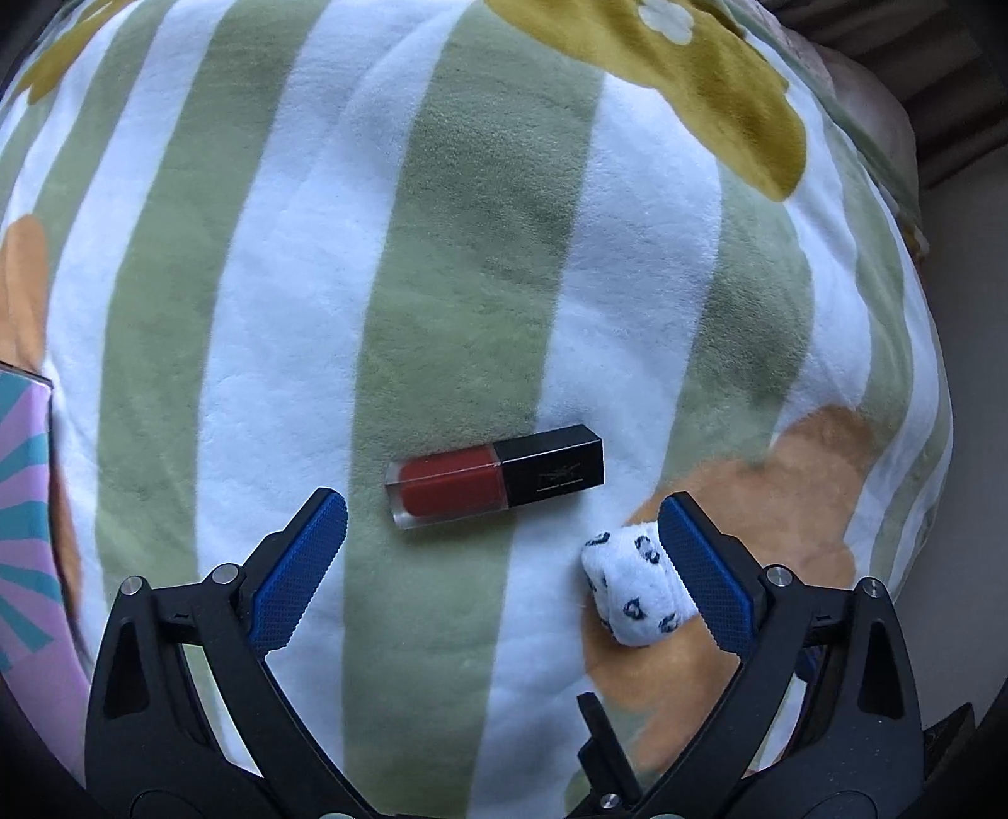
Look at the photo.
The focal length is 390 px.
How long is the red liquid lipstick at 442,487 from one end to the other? 0.081 m.
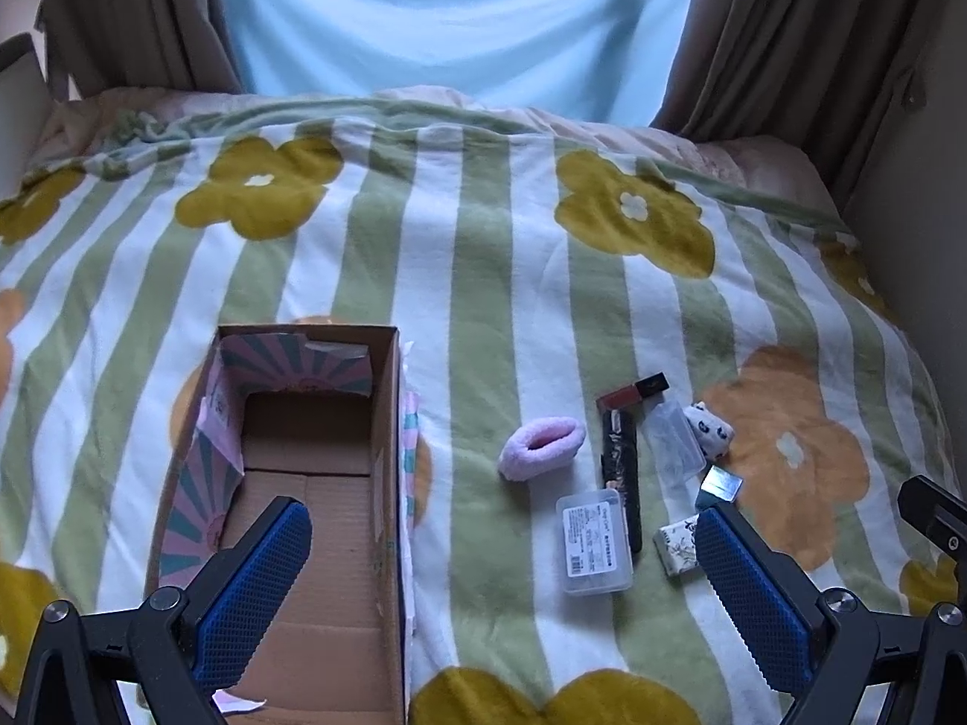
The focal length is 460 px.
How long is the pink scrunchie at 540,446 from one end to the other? 0.083 m.
